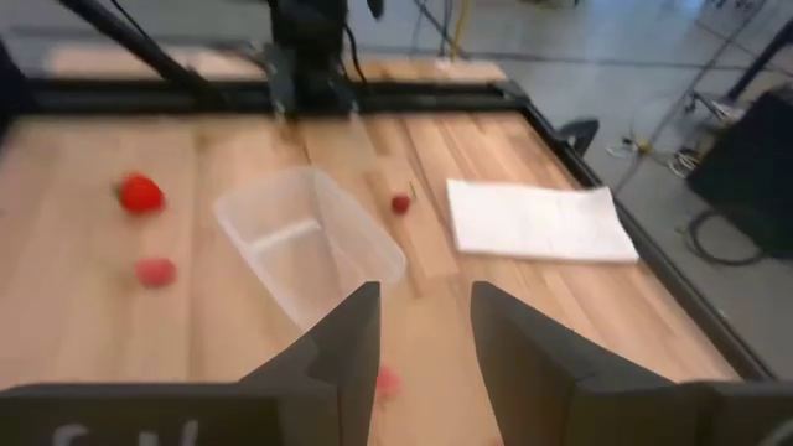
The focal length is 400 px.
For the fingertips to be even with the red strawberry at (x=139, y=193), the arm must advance 30 cm.
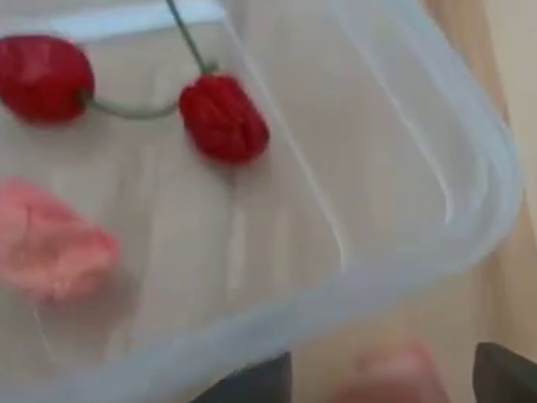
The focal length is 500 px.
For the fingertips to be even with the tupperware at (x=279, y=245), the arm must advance 4 cm.
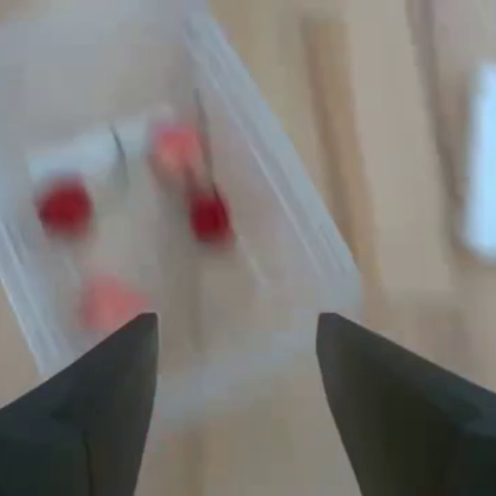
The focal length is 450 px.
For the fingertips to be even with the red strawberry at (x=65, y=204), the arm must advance 12 cm.
